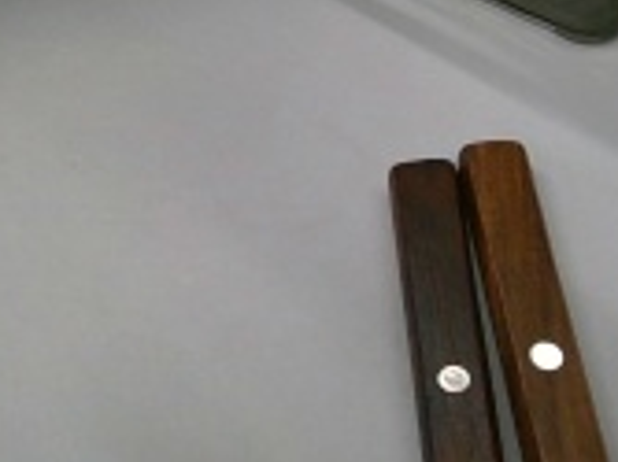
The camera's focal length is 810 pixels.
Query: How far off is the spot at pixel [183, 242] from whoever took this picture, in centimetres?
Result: 19.2 cm
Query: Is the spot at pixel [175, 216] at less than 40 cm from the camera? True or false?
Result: True
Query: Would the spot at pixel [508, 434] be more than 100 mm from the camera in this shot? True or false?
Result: True
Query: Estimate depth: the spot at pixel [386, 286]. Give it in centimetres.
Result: 17.9 cm
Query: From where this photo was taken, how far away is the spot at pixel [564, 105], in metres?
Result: 0.212 m
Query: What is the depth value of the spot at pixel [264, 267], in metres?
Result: 0.185 m
